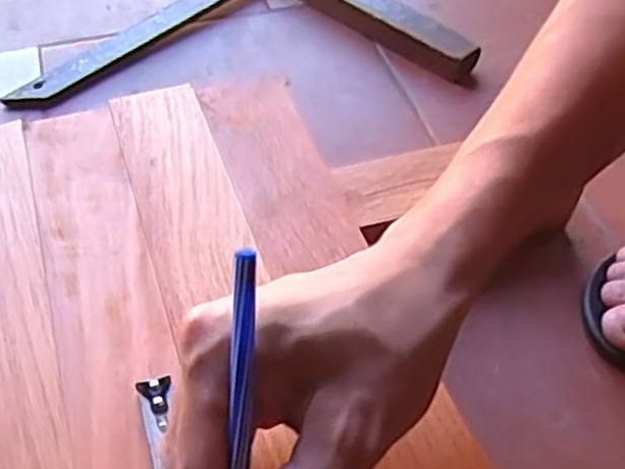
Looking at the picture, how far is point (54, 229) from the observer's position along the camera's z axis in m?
0.375

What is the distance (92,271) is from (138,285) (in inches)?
1.02

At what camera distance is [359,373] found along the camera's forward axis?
229 mm

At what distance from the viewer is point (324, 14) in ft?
2.258

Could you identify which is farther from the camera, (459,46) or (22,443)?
(459,46)

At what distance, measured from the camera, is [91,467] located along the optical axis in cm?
28.6

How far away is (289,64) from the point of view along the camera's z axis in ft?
2.131

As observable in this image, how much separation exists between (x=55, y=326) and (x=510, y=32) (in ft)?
1.752

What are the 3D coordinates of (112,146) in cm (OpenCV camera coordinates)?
(-11.9, -5.2, 41.6)

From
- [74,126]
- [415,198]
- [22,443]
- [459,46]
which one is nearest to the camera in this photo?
[22,443]

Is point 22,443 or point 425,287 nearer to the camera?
point 425,287

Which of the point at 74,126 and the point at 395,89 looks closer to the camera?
the point at 74,126

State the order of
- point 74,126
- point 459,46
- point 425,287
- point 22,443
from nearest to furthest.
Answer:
point 425,287
point 22,443
point 74,126
point 459,46

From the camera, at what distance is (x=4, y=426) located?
295mm

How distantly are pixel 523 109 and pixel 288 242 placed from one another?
0.135 metres

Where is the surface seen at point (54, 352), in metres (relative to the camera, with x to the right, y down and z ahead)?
(-0.122, 0.055, 0.324)

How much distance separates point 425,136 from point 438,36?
0.300 feet

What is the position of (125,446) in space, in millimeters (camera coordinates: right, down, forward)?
(-80, 90, 294)

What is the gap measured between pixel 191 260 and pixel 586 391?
0.253m

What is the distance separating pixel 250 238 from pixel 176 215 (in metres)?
0.044

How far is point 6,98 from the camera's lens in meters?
0.599

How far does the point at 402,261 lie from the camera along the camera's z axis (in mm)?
254

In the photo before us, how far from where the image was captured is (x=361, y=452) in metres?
0.224
